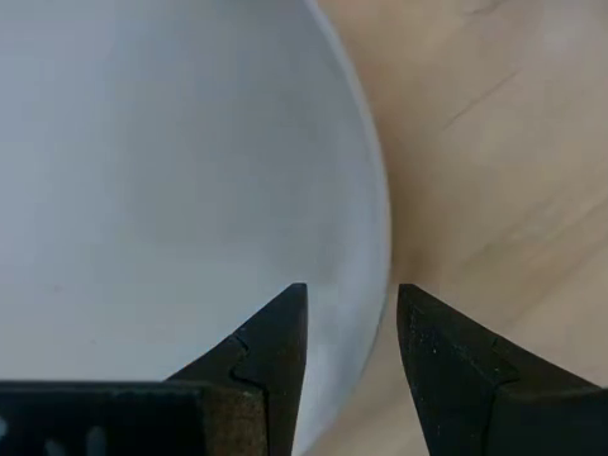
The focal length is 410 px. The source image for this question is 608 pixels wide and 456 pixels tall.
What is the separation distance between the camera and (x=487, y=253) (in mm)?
111

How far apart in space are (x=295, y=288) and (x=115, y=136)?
0.214ft

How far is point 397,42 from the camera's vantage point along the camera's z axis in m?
0.099

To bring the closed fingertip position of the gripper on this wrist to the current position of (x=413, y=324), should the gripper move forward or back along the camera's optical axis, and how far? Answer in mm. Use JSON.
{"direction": "back", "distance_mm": 20}

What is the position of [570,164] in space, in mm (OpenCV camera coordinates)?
(68, -16, 101)

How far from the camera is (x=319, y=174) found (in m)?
0.108

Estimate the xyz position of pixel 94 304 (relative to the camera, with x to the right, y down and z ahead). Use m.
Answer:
(-0.067, 0.025, 0.133)

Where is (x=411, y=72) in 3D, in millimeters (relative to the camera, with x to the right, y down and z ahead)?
(27, -38, 100)

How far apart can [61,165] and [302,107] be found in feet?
0.237

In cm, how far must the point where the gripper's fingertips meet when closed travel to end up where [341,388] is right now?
3.1

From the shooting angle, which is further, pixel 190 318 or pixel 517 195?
pixel 190 318

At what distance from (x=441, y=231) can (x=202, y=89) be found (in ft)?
0.242

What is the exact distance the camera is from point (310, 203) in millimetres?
110

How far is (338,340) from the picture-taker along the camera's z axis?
0.119 meters

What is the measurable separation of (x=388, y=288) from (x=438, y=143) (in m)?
0.043

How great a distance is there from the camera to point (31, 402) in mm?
35

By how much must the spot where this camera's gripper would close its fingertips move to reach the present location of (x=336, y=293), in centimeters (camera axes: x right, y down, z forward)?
(-0.5, -0.2, 0.7)

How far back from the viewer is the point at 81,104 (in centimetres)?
11.4

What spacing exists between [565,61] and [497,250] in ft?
0.161

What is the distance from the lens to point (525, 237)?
10.8cm

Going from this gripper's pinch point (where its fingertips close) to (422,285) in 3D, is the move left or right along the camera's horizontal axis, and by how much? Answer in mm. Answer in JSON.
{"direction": "right", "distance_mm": 19}

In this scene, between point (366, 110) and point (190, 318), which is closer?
point (366, 110)

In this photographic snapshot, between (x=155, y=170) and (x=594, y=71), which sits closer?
(x=594, y=71)

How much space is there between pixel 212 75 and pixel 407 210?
62 mm

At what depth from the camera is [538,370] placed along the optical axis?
0.061 metres
